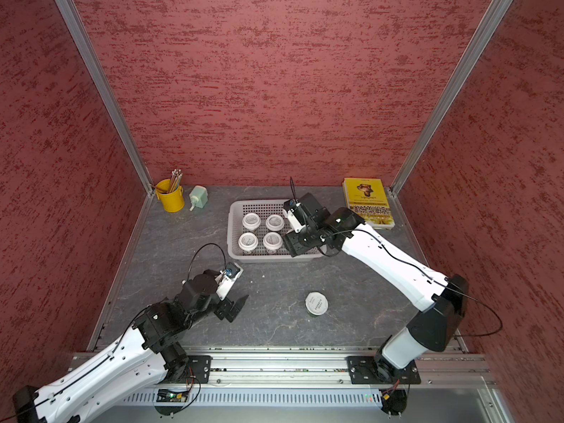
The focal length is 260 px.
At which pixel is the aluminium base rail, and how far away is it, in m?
(256, 367), 0.768 m
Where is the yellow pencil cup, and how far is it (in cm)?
(172, 201), 110.1 cm
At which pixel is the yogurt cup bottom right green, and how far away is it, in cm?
(316, 303), 82.3 cm
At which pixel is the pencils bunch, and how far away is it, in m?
(175, 177), 1.042 m
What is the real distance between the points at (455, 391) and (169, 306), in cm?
87.9
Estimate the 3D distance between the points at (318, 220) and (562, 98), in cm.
61.3
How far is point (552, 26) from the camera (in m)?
0.60
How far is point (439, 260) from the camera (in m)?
0.98
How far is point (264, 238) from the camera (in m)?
0.95
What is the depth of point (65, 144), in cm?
73.1
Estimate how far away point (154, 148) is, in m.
1.10
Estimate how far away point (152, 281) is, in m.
0.93
